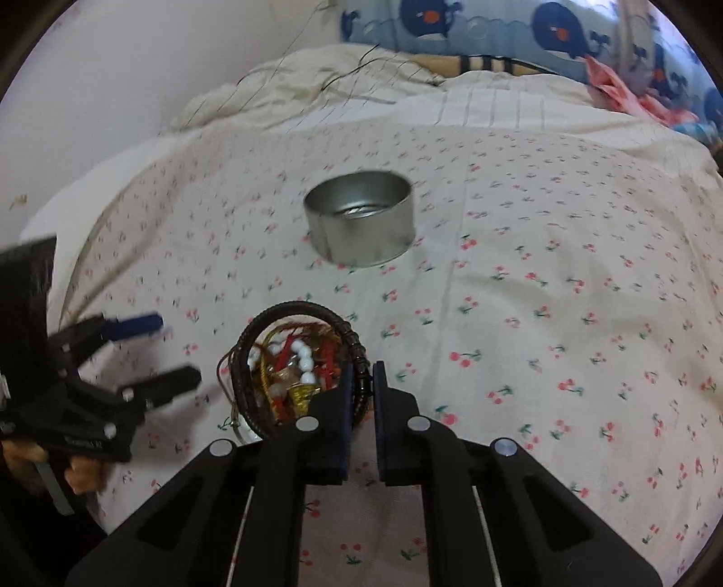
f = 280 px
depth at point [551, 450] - 0.108m
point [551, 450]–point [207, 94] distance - 0.963m
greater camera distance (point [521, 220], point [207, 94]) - point [207, 94]
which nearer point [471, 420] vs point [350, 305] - point [471, 420]
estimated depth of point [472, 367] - 0.154m
